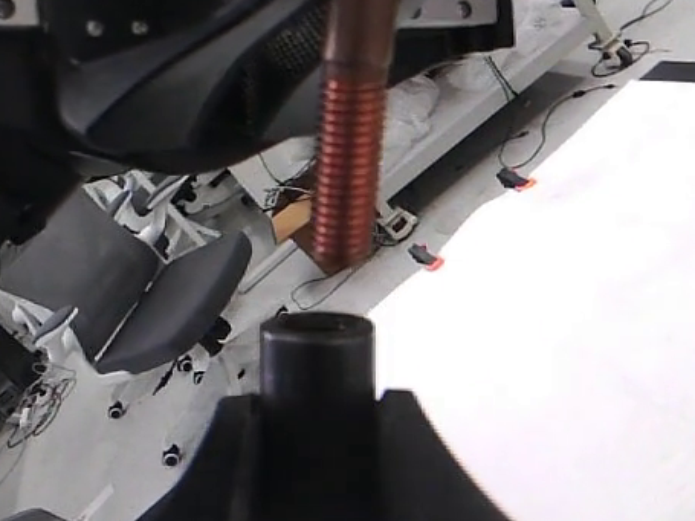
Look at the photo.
**Point (200, 29) or the swivel office chair at (161, 291), which one's closer? Use a full sentence.**
Out of the swivel office chair at (161, 291) and point (200, 29), closest to the camera is point (200, 29).

**Estimate how far from the lens point (118, 471) is. Use a full sentence.**
Point (118, 471) sits 2.6 metres from the camera.

**Straight-line distance, the swivel office chair at (161, 291) to point (469, 310)? Use a full sentence.**
The 3D distance between the swivel office chair at (161, 291) and point (469, 310) comes to 1.9 metres.

**What distance separates point (469, 310) from the camera? Use a full sentence.**
The camera's distance to point (469, 310) comes out to 0.7 metres.

**Find the depth of point (127, 327). Use a full sentence.**
Seen from the camera, point (127, 327) lies at a depth of 2.4 metres.

**Give the depth of point (136, 442) relative to the camera. Use a full sentence.**
Seen from the camera, point (136, 442) lies at a depth of 2.7 metres.

**If I drew a straight line from point (136, 442) to point (144, 274), how long would it be? Use a full sentence.**
Measured point to point, point (136, 442) and point (144, 274) are 0.6 metres apart.

